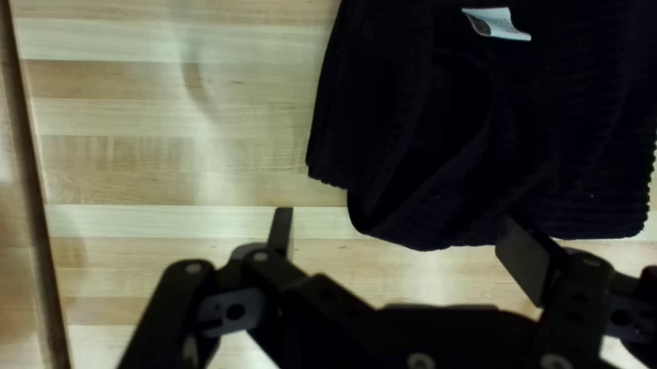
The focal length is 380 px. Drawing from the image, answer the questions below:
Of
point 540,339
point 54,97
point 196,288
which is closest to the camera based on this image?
point 540,339

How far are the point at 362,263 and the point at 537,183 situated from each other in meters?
0.142

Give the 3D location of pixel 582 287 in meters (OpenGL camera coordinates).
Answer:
(0.065, -0.026, -0.097)

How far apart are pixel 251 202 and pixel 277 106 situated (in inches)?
2.99

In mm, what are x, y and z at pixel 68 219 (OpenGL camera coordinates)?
(-200, -26, -288)

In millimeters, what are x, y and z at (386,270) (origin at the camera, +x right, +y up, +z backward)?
(47, -71, -312)

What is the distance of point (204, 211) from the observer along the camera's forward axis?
29.1cm

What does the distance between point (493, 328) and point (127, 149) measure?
0.271 m

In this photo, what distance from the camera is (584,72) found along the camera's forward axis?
0.799ft

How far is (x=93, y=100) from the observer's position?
10.49 inches

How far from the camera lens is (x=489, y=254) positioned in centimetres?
31.1

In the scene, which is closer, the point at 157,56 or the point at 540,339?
the point at 540,339

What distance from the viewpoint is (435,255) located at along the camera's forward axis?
31.0 centimetres

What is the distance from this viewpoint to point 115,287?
305 millimetres

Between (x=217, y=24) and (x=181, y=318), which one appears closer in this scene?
(x=181, y=318)

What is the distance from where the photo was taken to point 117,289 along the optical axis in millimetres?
305

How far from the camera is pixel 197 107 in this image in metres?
0.271

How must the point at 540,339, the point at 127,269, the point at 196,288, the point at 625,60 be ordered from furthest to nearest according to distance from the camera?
1. the point at 127,269
2. the point at 625,60
3. the point at 196,288
4. the point at 540,339

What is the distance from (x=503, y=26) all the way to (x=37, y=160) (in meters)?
0.344

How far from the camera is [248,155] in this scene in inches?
11.07

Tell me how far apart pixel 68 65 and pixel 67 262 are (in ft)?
0.496

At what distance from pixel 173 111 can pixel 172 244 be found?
10.4cm

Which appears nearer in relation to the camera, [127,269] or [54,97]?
[54,97]
